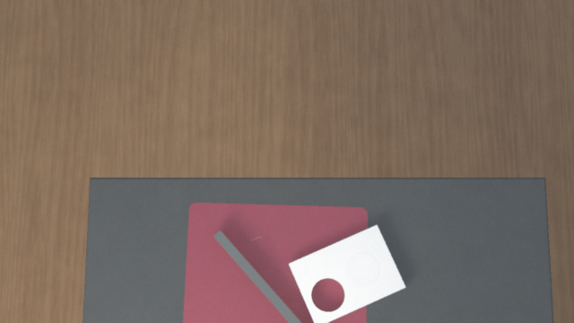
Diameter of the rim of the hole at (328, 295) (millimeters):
38
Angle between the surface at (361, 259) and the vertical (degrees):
90
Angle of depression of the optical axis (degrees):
79
